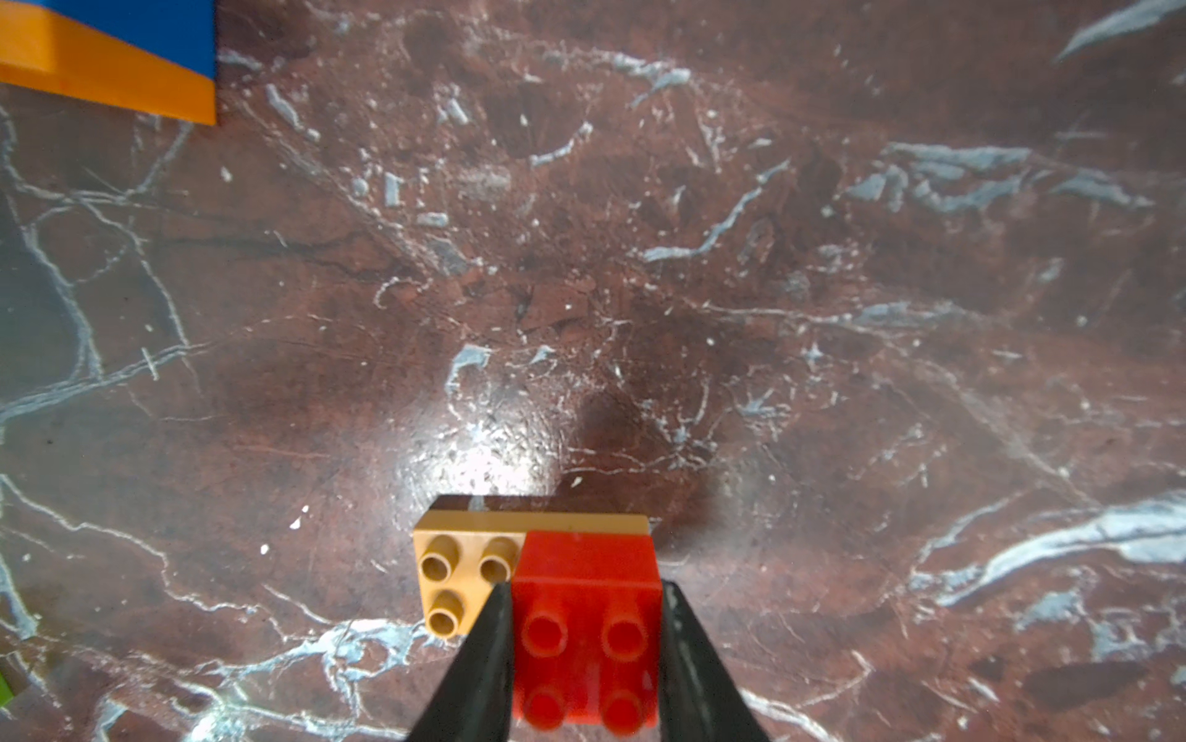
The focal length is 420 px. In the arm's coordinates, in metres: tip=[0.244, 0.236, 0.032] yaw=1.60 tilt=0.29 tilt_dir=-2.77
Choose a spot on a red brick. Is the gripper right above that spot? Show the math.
Red brick: pixel (586, 655)
Going straight down, the gripper lands at: (585, 602)
Gap right in the image ≈ 0.001 m
Gap up in the image ≈ -0.003 m
Image right, in the arm's axes = (cos(yaw), sin(yaw)) = (cos(1.60), sin(1.60)) = (-0.029, 1.000)
Image up, in the arm's axes = (-sin(yaw), cos(yaw)) = (-1.000, -0.029)
Move = gap right × image right + gap up × image up = 0.001 × (-0.029, 1.000) + (-0.003) × (-1.000, -0.029) = (0.003, 0.001) m
New position = tip + move = (0.244, 0.236) + (0.003, 0.001) = (0.247, 0.237) m
Length of the move = √(0.003² + 0.001²) = 0.003 m
Lined up (within 0.02 m)? 0.003 < 0.02, so yes
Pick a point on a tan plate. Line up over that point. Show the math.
Tan plate: pixel (462, 571)
Going straight down, the gripper lands at: (585, 602)
Gap right in the image ≈ -0.035 m
Gap up in the image ≈ -0.005 m (measured parallel to the ground, though from here the point appears above the landing spot)
Image right, in the arm's axes = (cos(yaw), sin(yaw)) = (cos(1.60), sin(1.60)) = (-0.029, 1.000)
Image up, in the arm's axes = (-sin(yaw), cos(yaw)) = (-1.000, -0.029)
Move = gap right × image right + gap up × image up = -0.035 × (-0.029, 1.000) + (-0.005) × (-1.000, -0.029) = (0.006, -0.035) m
New position = tip + move = (0.244, 0.236) + (0.006, -0.035) = (0.250, 0.201) m
Length of the move = √(0.006² + (-0.035)²) = 0.036 m
Lined up already (within 0.02 m)? 0.036 ≥ 0.02, so no
